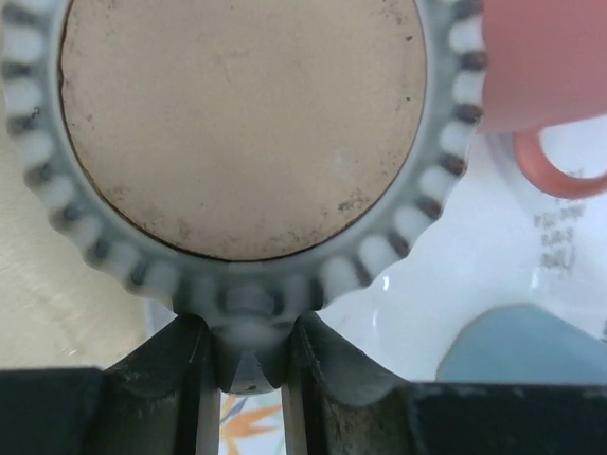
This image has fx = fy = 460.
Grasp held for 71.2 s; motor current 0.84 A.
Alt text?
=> A dark gripper holds a round object with a ribbed rim above a pale surface.
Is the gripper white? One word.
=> Black
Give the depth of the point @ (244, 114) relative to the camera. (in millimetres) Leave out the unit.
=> 82
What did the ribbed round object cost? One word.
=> Unknown
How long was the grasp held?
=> 71.2 s
